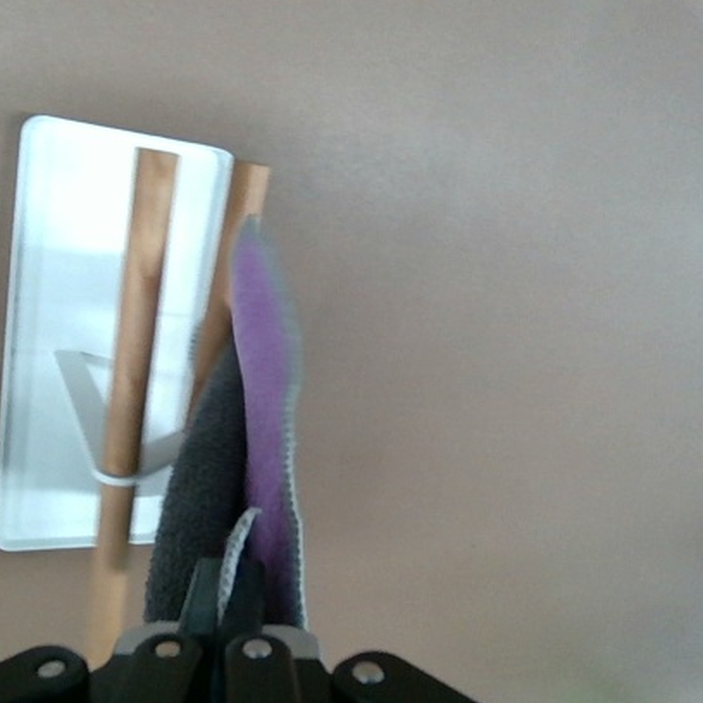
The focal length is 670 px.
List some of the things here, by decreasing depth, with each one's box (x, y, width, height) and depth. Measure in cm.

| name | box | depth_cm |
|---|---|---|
| wooden stick | [190, 160, 81, 257] | 25.7 |
| wooden stick | [86, 148, 93, 521] | 21.9 |

